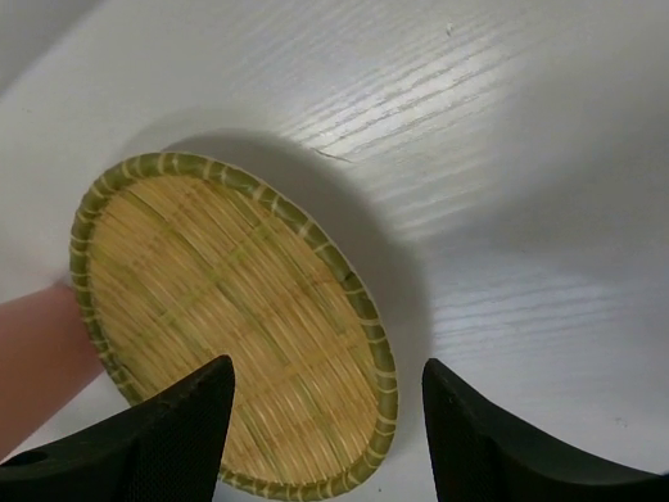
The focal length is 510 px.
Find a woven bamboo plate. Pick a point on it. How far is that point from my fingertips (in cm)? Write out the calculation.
Where the fingertips would meet: pixel (326, 368), depth ≈ 14.9 cm
Woven bamboo plate: pixel (197, 265), depth ≈ 22.7 cm
Forward = object depth − fingertip depth = 22.7 − 14.9 = 7.8 cm
Right of the fingertips ≈ -6.1 cm
Down from the fingertips ≈ -3.6 cm
Straight-line distance = √(forward² + right² + down²) = √(7.8² + (-6.1)² + (-3.6)²) = 10.5 cm
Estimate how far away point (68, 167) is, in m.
0.247
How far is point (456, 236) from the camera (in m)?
0.173
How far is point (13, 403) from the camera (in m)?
0.253
